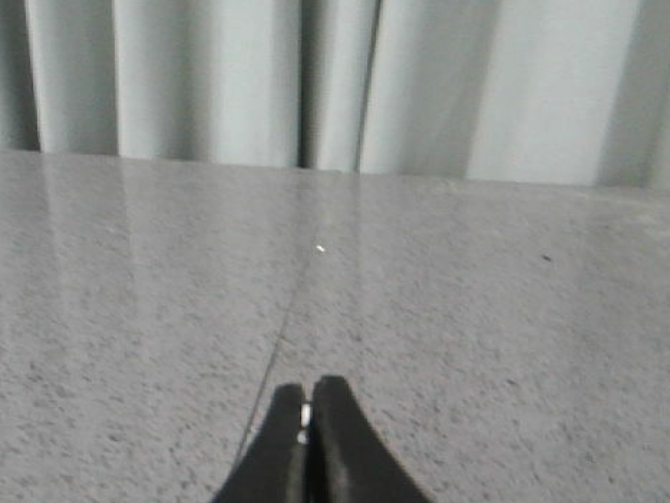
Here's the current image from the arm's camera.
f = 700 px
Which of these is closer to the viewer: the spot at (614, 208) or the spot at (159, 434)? the spot at (159, 434)
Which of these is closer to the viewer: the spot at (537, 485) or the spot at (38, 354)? the spot at (537, 485)
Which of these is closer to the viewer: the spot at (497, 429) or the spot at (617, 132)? the spot at (497, 429)
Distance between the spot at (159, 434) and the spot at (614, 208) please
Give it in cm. 46.0 centimetres
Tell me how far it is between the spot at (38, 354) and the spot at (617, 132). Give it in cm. 54.8 centimetres
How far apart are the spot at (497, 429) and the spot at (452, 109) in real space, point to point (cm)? 43.4 centimetres
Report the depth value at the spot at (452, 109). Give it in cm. 69.8 centimetres
